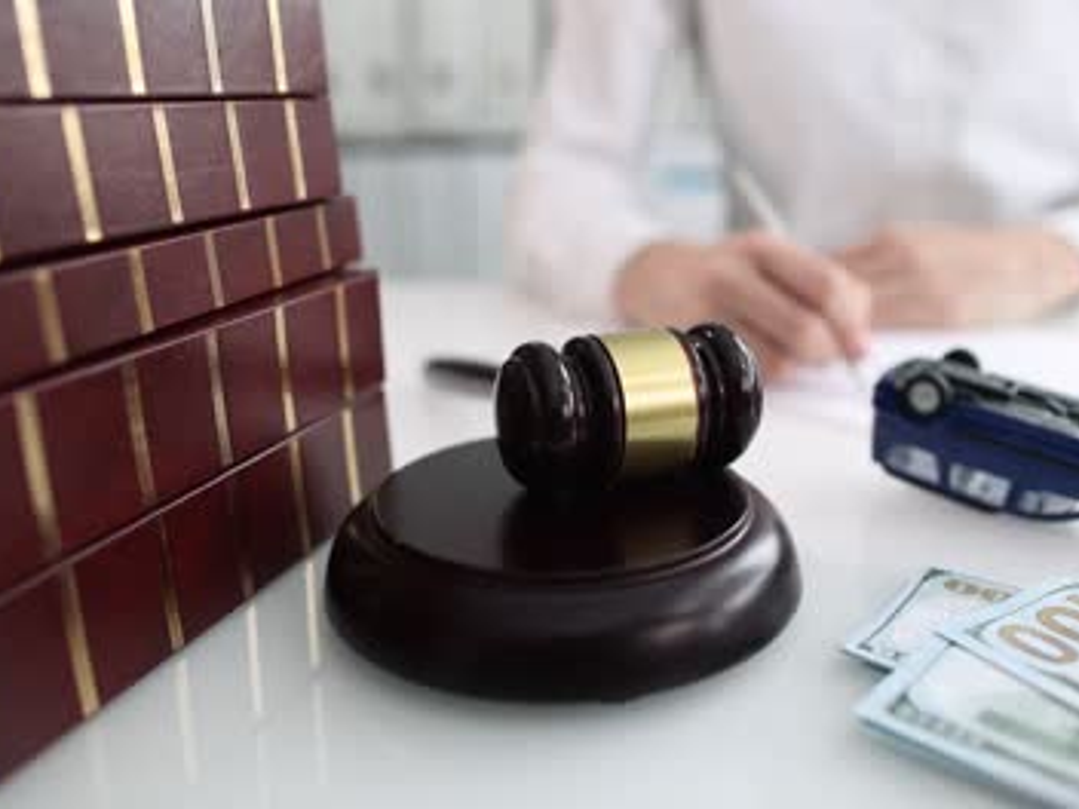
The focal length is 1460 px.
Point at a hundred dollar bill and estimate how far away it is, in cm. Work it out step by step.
Position in the image: (921, 614)
Opposite edges: (850, 654), (1000, 583)
Size in the image = √((1000 − 850)² + (654 − 583)²) = 166 px
Actual size ≈ 4.2 cm
Depth = focal length × actual size ÷ size in the image = 1460 × 4.2 ÷ 166 = 36.9 cm
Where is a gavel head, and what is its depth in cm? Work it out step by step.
Position in the image: (626, 406)
Opposite edges: (498, 427), (761, 387)
Size in the image = √((761 − 498)² + (427 − 387)²) = 266 px
Actual size ≈ 6.7 cm
Depth = focal length × actual size ÷ size in the image = 1460 × 6.7 ÷ 266 = 36.8 cm
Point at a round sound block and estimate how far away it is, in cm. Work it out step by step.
Position in the image: (556, 583)
Opposite edges: (329, 577), (795, 583)
Size in the image = √((795 − 329)² + (583 − 577)²) = 466 px
Actual size ≈ 10.8 cm
Depth = focal length × actual size ÷ size in the image = 1460 × 10.8 ÷ 466 = 33.8 cm
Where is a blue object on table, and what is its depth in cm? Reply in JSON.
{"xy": [1043, 448], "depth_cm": 41.6}
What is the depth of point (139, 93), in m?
0.338
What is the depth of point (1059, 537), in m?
0.425
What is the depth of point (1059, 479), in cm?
41.3
